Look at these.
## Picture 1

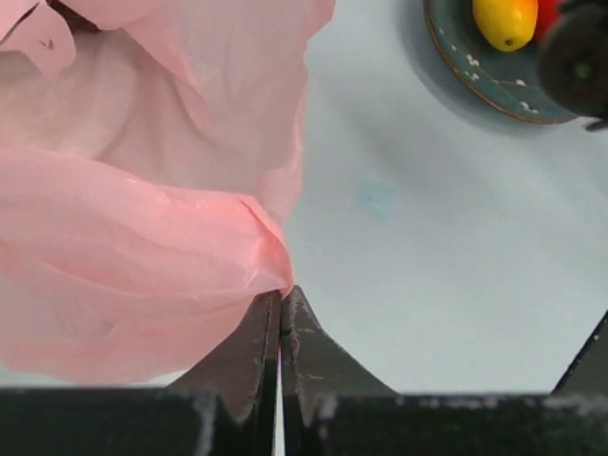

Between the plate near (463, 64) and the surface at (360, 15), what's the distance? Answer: 11.0 cm
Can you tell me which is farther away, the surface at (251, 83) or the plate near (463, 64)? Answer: The plate near (463, 64)
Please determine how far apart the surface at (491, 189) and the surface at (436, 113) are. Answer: 8.9 cm
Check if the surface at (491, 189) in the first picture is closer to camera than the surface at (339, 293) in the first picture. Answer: No
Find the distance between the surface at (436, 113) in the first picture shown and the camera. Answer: 50.8 cm
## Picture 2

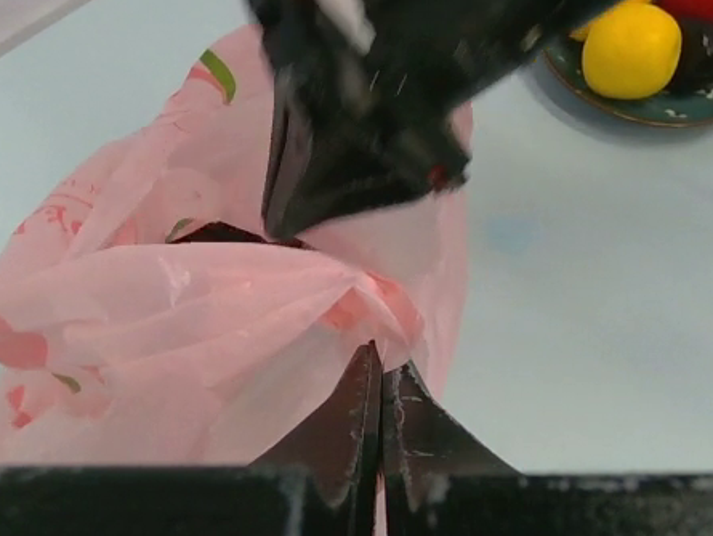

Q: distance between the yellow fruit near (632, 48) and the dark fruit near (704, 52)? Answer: 7.8 cm
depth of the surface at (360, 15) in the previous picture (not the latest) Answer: 51.4 cm
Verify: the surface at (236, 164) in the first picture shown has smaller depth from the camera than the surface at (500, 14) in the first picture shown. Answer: Yes
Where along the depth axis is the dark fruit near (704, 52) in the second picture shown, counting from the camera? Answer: 51.8 cm
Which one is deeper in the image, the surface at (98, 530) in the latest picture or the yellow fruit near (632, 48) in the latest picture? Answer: The yellow fruit near (632, 48) in the latest picture
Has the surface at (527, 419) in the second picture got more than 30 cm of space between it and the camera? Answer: Yes
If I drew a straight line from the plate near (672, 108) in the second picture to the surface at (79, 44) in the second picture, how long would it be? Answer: 55.6 cm
